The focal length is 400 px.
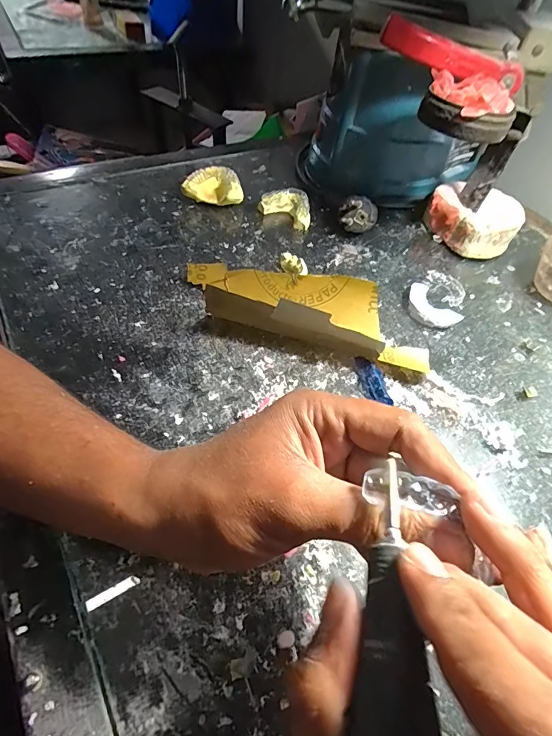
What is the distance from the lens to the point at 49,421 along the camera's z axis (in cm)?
19.4

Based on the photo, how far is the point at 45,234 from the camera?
38.8 cm

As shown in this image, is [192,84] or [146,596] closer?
[146,596]

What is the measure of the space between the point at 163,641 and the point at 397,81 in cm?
51.4

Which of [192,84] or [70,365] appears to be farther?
[192,84]

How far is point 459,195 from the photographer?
1.402 feet

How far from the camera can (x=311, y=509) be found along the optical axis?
15.0 centimetres

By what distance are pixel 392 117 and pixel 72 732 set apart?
0.52 meters

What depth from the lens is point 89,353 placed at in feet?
1.01

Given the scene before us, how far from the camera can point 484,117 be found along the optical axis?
31.3 centimetres

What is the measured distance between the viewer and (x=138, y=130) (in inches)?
37.42

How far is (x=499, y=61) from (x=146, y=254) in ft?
1.19

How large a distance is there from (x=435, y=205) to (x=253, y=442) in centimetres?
38.1

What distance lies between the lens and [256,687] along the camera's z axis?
0.631 feet

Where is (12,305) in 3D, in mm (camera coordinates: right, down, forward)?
(-217, -52, 331)

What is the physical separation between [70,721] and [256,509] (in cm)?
13.8

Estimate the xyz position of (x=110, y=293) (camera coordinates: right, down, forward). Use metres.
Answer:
(-0.144, -0.064, 0.348)

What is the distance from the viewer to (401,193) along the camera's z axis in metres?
0.46

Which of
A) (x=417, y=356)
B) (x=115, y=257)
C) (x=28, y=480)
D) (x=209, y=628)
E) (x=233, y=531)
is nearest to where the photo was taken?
(x=233, y=531)

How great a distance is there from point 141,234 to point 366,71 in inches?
10.71

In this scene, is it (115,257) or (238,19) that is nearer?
(115,257)

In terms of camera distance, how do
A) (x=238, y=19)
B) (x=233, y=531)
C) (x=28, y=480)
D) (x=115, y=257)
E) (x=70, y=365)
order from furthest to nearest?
1. (x=238, y=19)
2. (x=115, y=257)
3. (x=70, y=365)
4. (x=28, y=480)
5. (x=233, y=531)

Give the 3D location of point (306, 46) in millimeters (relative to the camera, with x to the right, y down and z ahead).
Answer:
(68, -719, 897)
